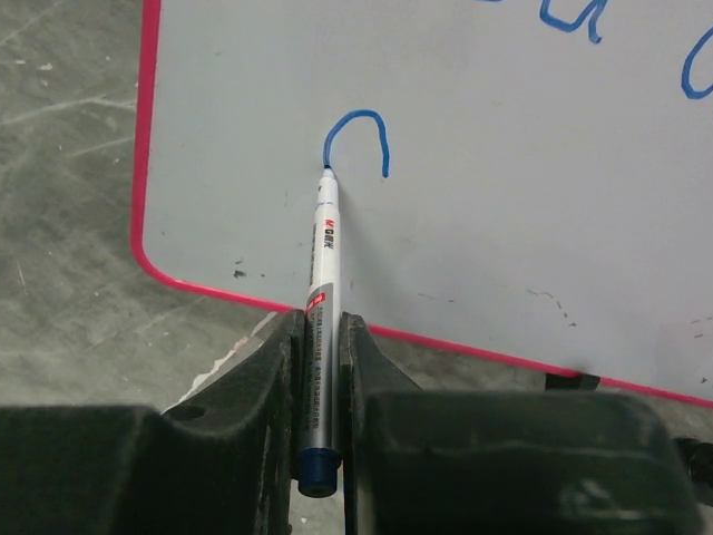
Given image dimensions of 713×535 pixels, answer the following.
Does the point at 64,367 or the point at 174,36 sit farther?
the point at 64,367

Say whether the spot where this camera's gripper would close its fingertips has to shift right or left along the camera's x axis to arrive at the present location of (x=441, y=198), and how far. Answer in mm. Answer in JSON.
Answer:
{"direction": "right", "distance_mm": 47}

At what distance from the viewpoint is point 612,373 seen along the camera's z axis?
0.297m

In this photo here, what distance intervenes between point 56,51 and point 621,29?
0.289m

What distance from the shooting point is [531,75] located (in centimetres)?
18.1

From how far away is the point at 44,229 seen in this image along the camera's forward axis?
0.251 m

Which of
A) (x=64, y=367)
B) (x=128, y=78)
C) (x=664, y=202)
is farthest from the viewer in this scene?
(x=128, y=78)

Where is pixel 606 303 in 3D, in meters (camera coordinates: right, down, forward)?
(0.133, 0.019, 0.259)

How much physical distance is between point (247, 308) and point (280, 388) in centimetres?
18.7

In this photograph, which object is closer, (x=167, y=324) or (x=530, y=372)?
(x=167, y=324)

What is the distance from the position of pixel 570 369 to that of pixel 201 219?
9.04 inches

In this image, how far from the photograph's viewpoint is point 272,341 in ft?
0.397

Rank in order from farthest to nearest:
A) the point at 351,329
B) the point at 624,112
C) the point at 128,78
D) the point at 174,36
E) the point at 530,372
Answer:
the point at 530,372 → the point at 128,78 → the point at 624,112 → the point at 174,36 → the point at 351,329

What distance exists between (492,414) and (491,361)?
0.292 metres

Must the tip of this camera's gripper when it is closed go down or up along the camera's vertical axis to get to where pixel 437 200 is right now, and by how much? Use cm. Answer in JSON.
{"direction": "up", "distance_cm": 4.8}

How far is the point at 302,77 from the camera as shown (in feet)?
0.592

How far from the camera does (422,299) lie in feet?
0.836

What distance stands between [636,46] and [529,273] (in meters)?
0.109

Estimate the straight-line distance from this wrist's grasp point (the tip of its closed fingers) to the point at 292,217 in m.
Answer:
0.085

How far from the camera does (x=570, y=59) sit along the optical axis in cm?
17.8

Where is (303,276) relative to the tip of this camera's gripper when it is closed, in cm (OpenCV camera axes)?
(-1.8, -1.3, 9.4)

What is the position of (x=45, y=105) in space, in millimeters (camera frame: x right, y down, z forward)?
(-175, -91, 264)

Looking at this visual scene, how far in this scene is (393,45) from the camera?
0.174m

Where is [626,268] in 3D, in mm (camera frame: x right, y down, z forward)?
(135, 0, 243)

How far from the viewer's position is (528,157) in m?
0.203

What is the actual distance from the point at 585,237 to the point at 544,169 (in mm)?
47
